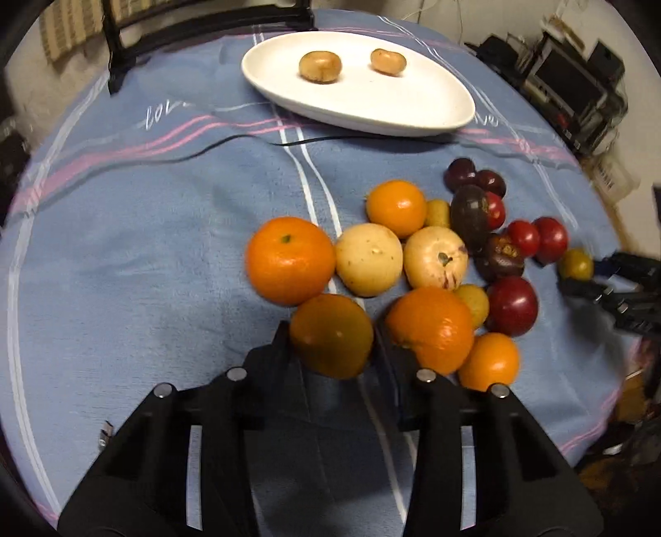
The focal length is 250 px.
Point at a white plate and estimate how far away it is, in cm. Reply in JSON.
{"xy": [423, 101], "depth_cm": 23.2}
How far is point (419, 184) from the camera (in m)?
0.183
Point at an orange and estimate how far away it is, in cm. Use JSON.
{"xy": [290, 256], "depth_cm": 10.9}
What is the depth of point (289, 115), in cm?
19.5
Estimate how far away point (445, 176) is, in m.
0.187
